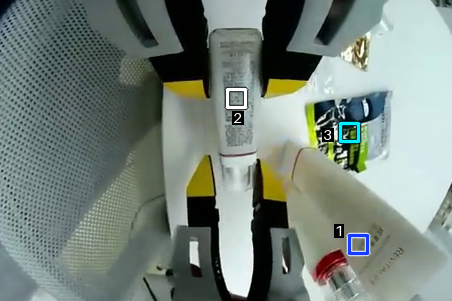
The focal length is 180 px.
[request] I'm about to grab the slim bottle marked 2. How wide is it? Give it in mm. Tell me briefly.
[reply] Something like 26 mm.
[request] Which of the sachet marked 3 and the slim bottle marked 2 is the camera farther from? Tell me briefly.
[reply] The sachet is further away.
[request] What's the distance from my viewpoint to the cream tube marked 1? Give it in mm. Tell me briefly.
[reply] It's 90 mm away.
